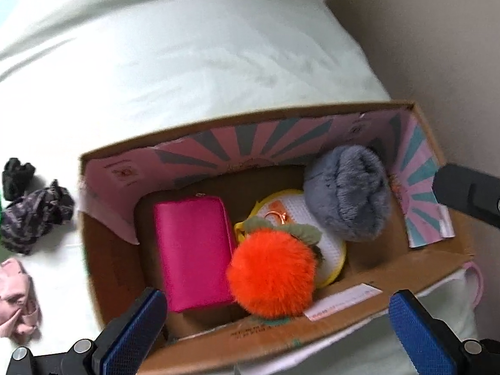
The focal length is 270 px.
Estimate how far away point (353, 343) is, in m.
0.278
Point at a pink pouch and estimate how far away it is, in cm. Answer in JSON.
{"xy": [195, 253], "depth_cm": 21.8}
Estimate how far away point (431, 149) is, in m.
0.224
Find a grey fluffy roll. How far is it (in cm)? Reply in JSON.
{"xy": [348, 200], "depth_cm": 22.7}
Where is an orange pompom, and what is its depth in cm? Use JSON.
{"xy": [272, 275], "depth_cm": 19.7}
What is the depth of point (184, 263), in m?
0.214
